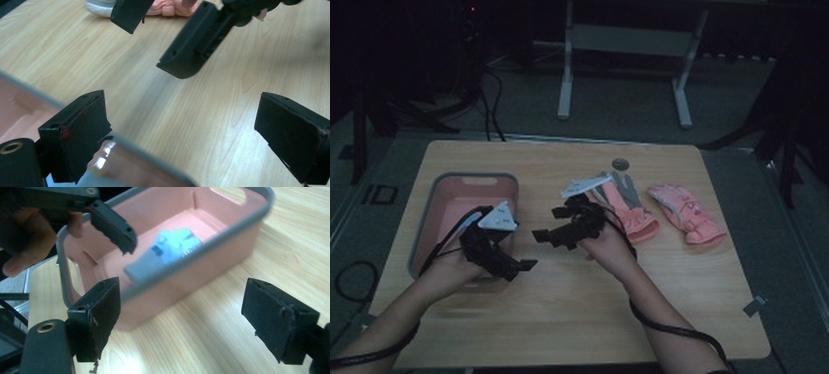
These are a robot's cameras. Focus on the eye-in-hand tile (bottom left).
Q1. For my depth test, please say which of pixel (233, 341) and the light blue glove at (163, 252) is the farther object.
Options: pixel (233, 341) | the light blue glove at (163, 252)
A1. the light blue glove at (163, 252)

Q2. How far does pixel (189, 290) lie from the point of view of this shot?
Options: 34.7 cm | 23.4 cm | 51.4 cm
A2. 23.4 cm

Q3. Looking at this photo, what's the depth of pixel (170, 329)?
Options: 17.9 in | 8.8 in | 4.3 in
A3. 8.8 in

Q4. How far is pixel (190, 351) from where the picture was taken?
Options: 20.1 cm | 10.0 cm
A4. 20.1 cm

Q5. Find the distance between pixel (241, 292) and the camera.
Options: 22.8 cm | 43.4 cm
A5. 22.8 cm

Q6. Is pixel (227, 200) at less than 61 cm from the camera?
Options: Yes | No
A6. Yes

